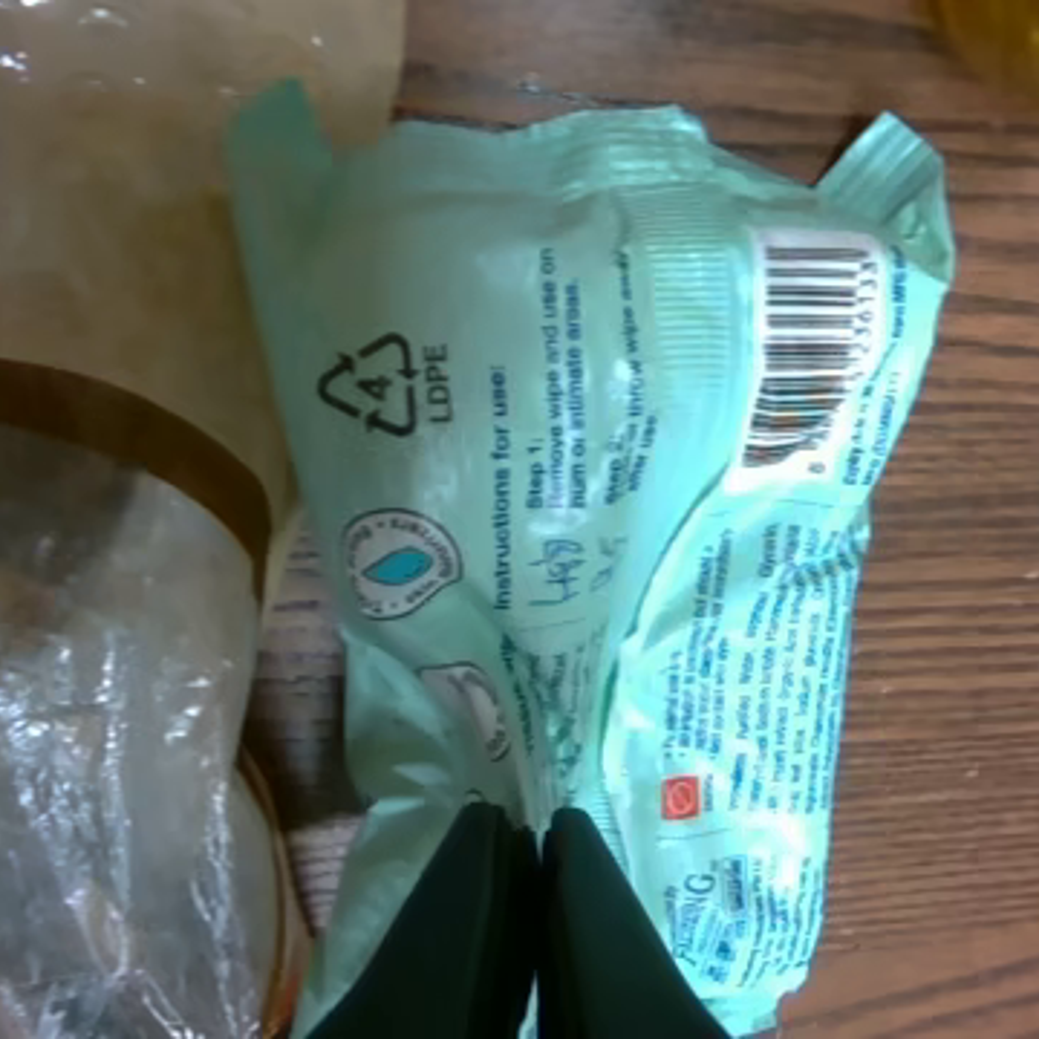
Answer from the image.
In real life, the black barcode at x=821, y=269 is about 2 centimetres long.
